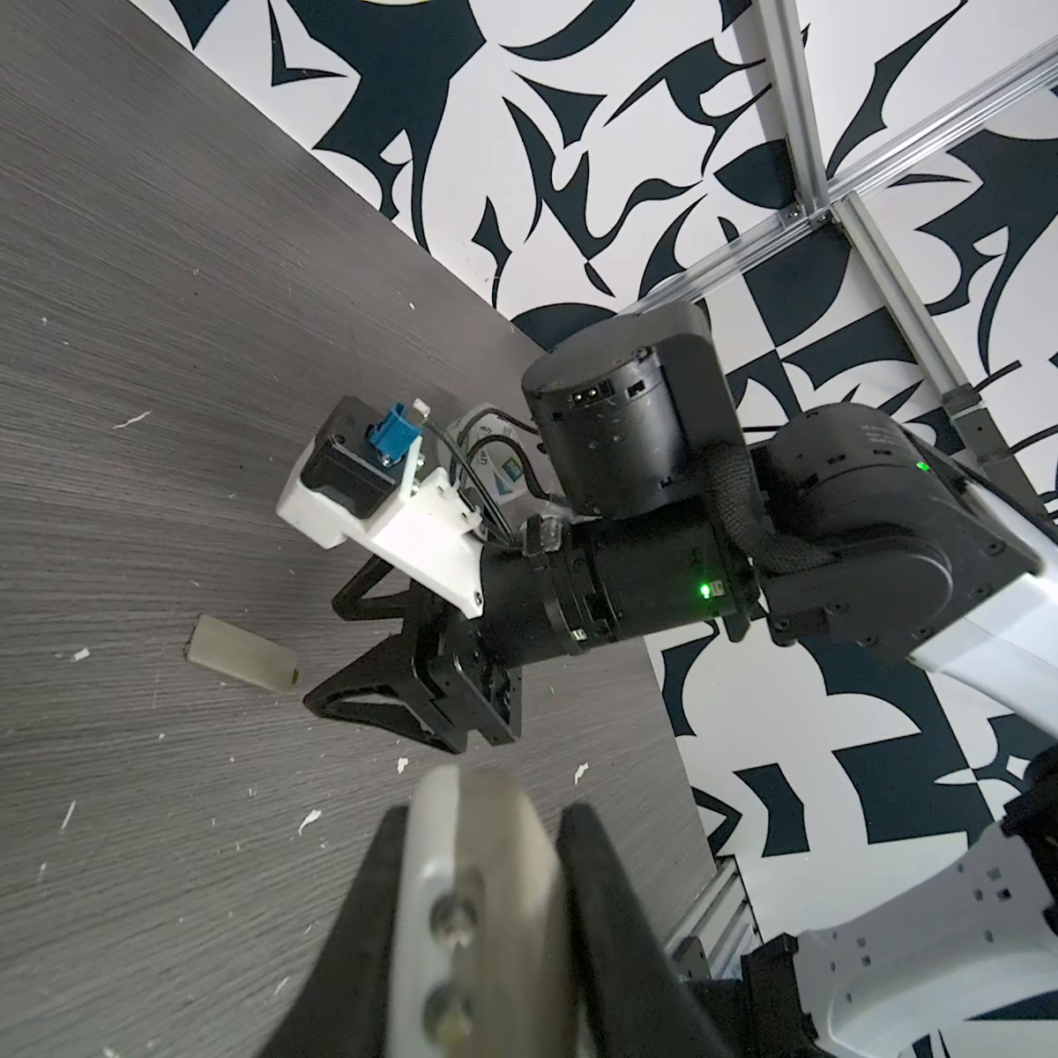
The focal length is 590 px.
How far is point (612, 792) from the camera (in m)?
0.576
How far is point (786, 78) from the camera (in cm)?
62.8
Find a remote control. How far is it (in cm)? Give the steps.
Position in the image: (478, 915)
Edge pixels: (396, 911), (567, 911)
Size in the image = 567 - 396 = 171 px
Real size ~ 2.0 cm
Distance = focal length * real size / size in the image = 590 * 2.0 / 171 = 6.9 cm
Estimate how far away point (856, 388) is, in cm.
77.6
